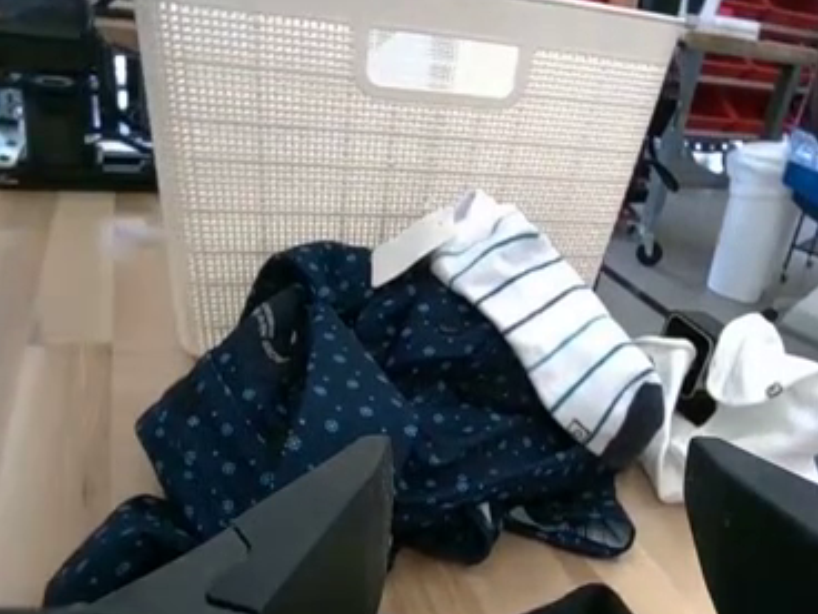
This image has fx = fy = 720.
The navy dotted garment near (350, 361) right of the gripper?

No

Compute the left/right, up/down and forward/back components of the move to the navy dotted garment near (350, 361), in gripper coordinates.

Left by 6.8 cm, then down by 6.0 cm, then forward by 20.3 cm

